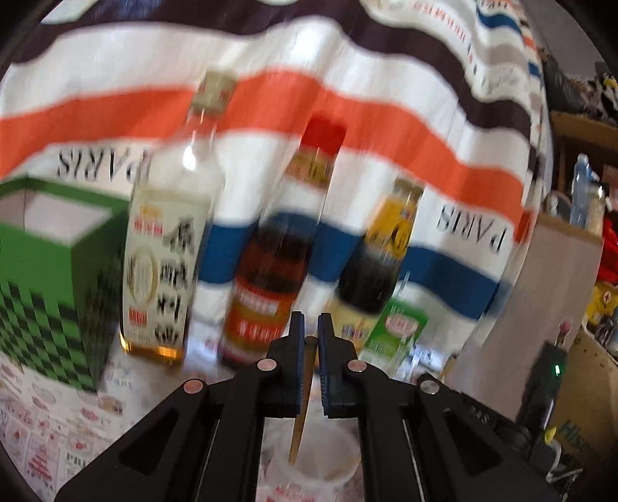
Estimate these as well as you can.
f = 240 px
### At what distance from the camera does the green drink carton at column 398, row 331 appear?
[A] 11.5 inches
[B] 25.1 inches
[A]

### Distance of the surface at column 258, row 126 relative to the green drink carton at column 398, row 331?
[A] 11.4 inches
[B] 5.5 inches
[C] 23.5 inches
[D] 2.7 inches
[A]

### The surface at column 134, row 202 further away than the surface at column 386, row 71?
[A] Yes
[B] No
[B]

### What's the camera's distance to the surface at column 258, row 126?
[A] 3.6 inches
[B] 6.6 inches
[B]

### What is the depth value of the surface at column 118, row 312?
[A] 21.3 inches
[B] 6.2 inches
[C] 3.3 inches
[D] 11.5 inches
[B]

### What distance separates the surface at column 134, row 293 from the camera?
[A] 12.3 inches
[B] 5.8 inches
[B]

### What is the depth value of the surface at column 119, row 196?
[A] 4.1 inches
[B] 12.4 inches
[C] 7.1 inches
[C]

